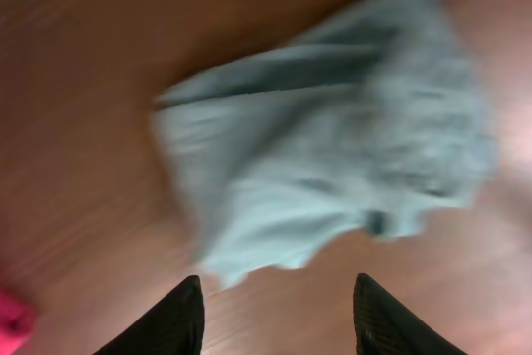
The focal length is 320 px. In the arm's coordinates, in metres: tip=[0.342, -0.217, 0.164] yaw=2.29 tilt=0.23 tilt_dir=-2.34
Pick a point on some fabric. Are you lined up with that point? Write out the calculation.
Fabric: at (311, 154)
Spot straight below the gripper: (283, 178)
Offset right in the picture ≈ 0.022 m
Offset up in the picture ≈ 0.016 m
Picture right, in the arm's axes = (cos(yaw), sin(yaw)) = (cos(2.29), sin(2.29)) = (-0.659, 0.752)
Picture up, in the arm's axes = (-sin(yaw), cos(yaw)) = (-0.752, -0.659)
Move = offset right * picture right + offset up * picture up = 0.022 * (-0.659, 0.752) + 0.016 * (-0.752, -0.659) = (-0.027, 0.006) m
Target = tip + move = (0.342, -0.217) + (-0.027, 0.006) = (0.315, -0.211) m
Length of the move = sqrt((-0.027)^2 + 0.006^2) = 0.028 m
Lined up (within 0.02 m)? 0.028 >= 0.02, so no
